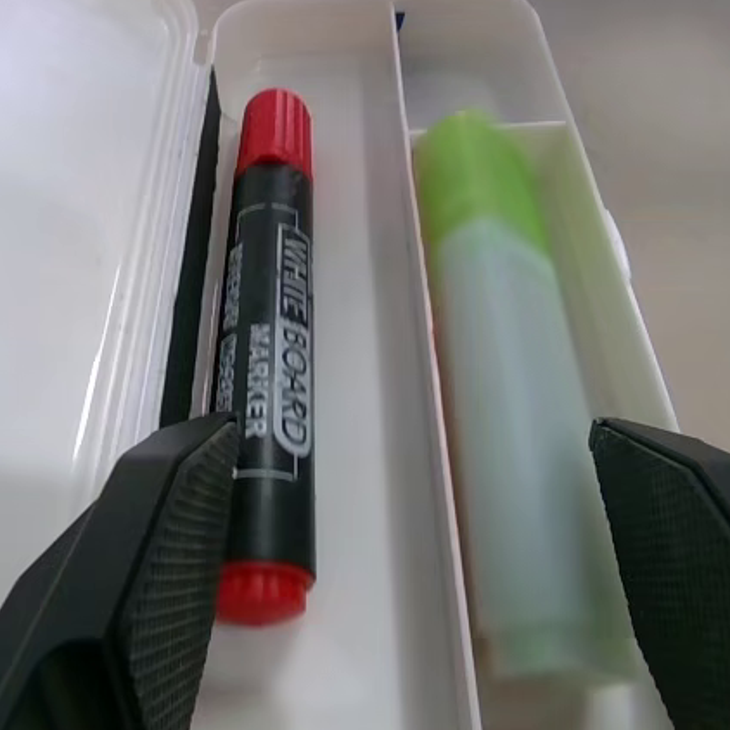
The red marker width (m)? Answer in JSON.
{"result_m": 0.016}
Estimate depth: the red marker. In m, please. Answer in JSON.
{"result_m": 0.115}
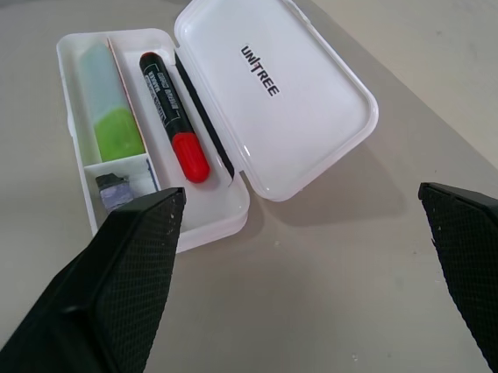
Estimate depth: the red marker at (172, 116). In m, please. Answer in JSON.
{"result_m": 0.235}
